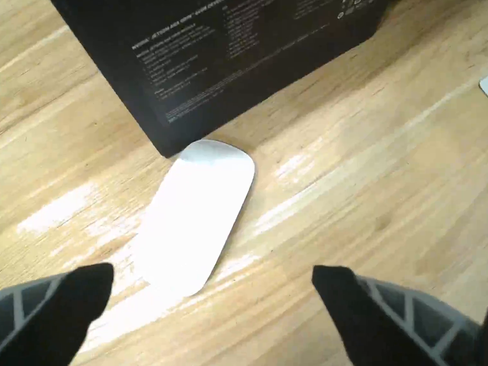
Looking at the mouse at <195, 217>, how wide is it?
5.9 cm
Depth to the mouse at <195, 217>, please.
20.7 cm
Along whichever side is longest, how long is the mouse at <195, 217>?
11.1 cm
